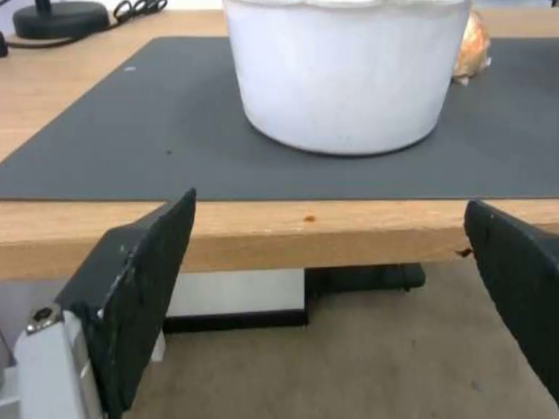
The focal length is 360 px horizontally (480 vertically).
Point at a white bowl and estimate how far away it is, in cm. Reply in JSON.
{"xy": [346, 46], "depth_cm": 23.1}
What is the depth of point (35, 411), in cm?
6.2
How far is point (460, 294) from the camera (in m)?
1.263
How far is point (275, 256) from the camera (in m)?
0.229
